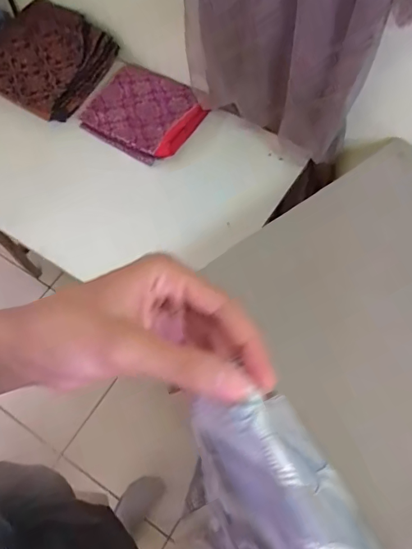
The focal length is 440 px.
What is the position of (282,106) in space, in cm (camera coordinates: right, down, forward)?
(14.5, -31.9, 83.8)

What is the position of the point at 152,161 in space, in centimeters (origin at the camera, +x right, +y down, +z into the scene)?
(-11.0, -23.0, 90.0)

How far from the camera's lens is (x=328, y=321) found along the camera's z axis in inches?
21.31

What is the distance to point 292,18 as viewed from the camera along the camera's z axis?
0.651 metres

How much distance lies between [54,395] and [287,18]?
46.01 inches

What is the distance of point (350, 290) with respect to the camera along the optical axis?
21.71 inches

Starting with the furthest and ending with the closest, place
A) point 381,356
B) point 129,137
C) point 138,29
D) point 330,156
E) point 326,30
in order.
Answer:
point 138,29 > point 129,137 > point 330,156 > point 326,30 > point 381,356

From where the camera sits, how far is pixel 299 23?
65.5 cm

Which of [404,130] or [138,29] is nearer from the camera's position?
[404,130]

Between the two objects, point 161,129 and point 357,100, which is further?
point 161,129

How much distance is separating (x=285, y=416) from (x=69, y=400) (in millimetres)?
988

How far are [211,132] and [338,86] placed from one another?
0.277 m

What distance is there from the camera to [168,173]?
0.906 m

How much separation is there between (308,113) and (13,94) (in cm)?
65.4

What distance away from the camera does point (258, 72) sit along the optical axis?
0.771m

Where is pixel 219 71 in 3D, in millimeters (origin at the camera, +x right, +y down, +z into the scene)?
(26, -382, 827)

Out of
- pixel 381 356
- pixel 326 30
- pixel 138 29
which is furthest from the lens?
pixel 138 29

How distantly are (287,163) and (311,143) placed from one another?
7.0 centimetres

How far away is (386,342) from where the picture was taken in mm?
533

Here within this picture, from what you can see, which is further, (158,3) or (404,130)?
(158,3)

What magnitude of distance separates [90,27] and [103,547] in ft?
3.158

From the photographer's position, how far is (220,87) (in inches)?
33.81

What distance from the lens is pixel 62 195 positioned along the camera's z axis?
101.6 cm
